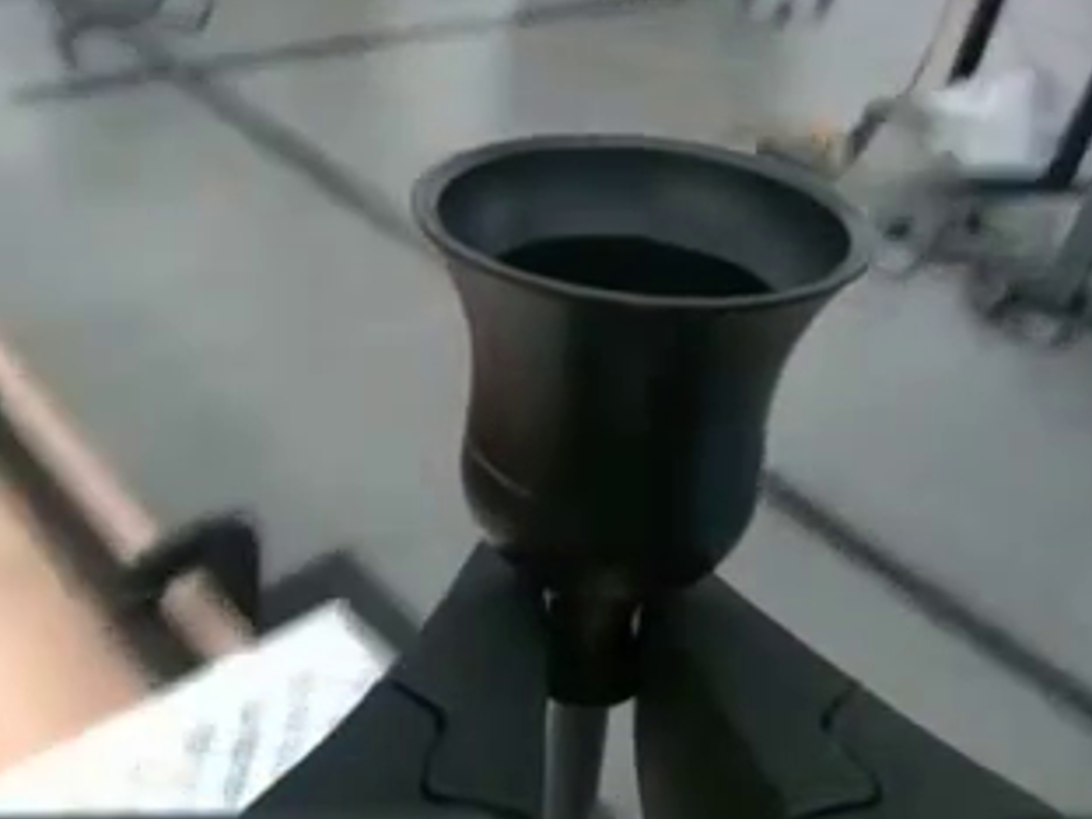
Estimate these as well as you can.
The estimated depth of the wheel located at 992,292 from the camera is 2.70 m.
